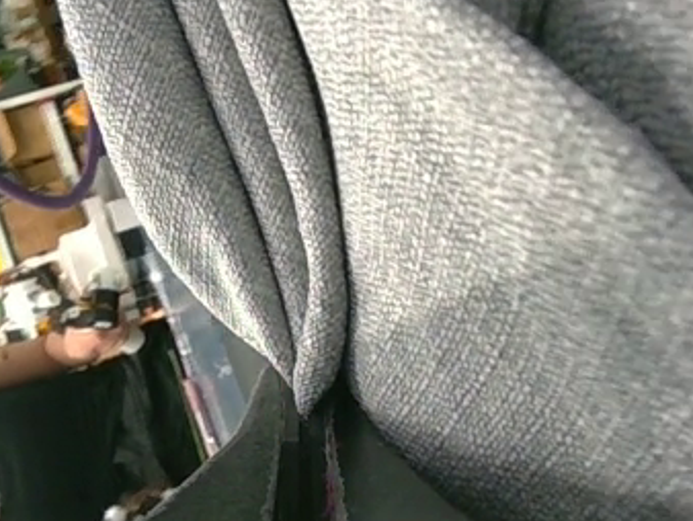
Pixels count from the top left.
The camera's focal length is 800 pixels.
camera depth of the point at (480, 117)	3.3 inches
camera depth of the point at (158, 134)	5.1 inches
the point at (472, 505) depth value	4.4 inches
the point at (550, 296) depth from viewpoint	3.4 inches
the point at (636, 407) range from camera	3.2 inches
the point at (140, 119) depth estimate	5.1 inches
